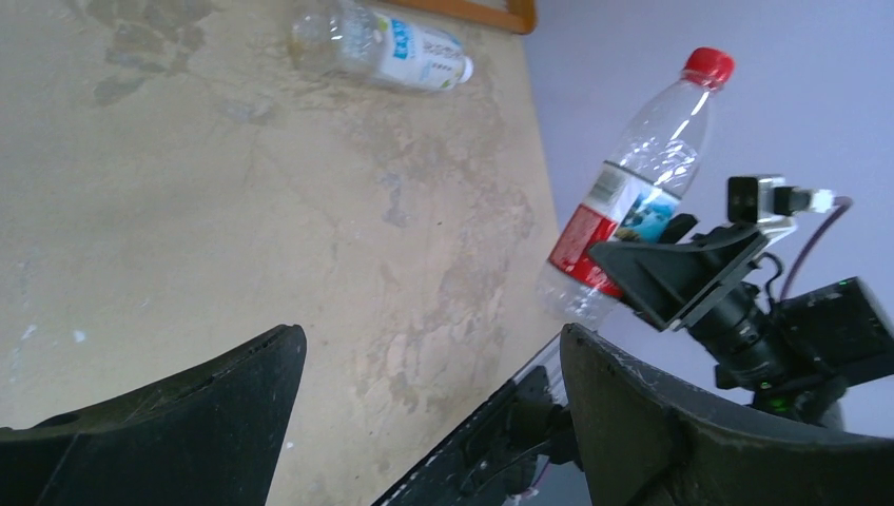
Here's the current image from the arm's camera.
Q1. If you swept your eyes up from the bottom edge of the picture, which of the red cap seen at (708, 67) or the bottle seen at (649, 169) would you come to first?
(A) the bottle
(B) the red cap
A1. A

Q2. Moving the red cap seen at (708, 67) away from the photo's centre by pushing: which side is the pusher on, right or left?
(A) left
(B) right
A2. A

